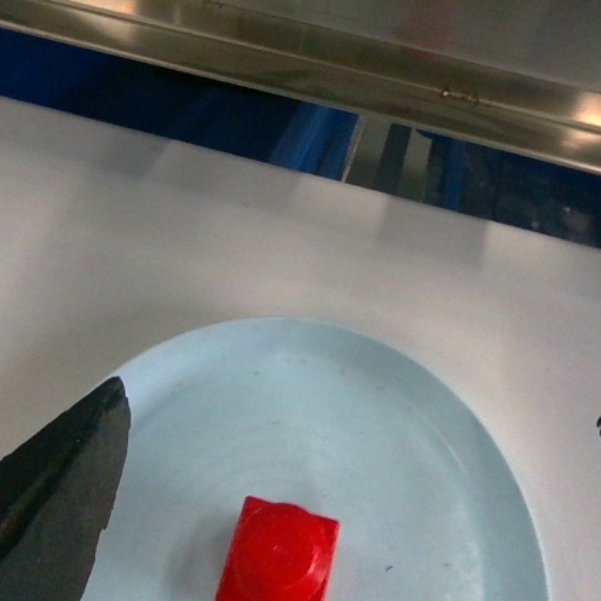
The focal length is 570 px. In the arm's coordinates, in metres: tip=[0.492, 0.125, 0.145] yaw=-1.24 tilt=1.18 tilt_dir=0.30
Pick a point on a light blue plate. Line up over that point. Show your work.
Light blue plate: at (419, 443)
Spot straight below the gripper: (324, 508)
Error right in the picture ≈ 0.042 m
Error up in the picture ≈ 0.039 m
Picture right, in the arm's axes = (cos(yaw), sin(yaw)) = (cos(-1.24), sin(-1.24)) = (0.325, -0.946)
Picture up, in the arm's axes = (-sin(yaw), cos(yaw)) = (0.946, 0.325)
Move = error right · picture right + error up · picture up = 0.042 · (0.325, -0.946) + 0.039 · (0.946, 0.325) = (0.051, -0.027) m
Target = tip + move = (0.492, 0.125) + (0.051, -0.027) = (0.543, 0.098) m
Length of the move = √(0.051² + (-0.027)²) = 0.058 m
Already lined up (within 0.02 m)? 0.058 ≥ 0.02, so no
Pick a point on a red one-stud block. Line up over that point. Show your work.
Red one-stud block: at (279, 554)
Spot straight below the gripper: (324, 508)
Error right in the picture ≈ -0.013 m
Error up in the picture ≈ -0.013 m
Picture right, in the arm's axes = (cos(yaw), sin(yaw)) = (cos(-1.24), sin(-1.24)) = (0.325, -0.946)
Picture up, in the arm's axes = (-sin(yaw), cos(yaw)) = (0.946, 0.325)
Move = error right · picture right + error up · picture up = -0.013 · (0.325, -0.946) + (-0.013) · (0.946, 0.325) = (-0.017, 0.008) m
Target = tip + move = (0.492, 0.125) + (-0.017, 0.008) = (0.475, 0.133) m
Length of the move = √((-0.017)² + 0.008²) = 0.019 m
Already lined up (within 0.02 m)? 0.019 < 0.02, so yes
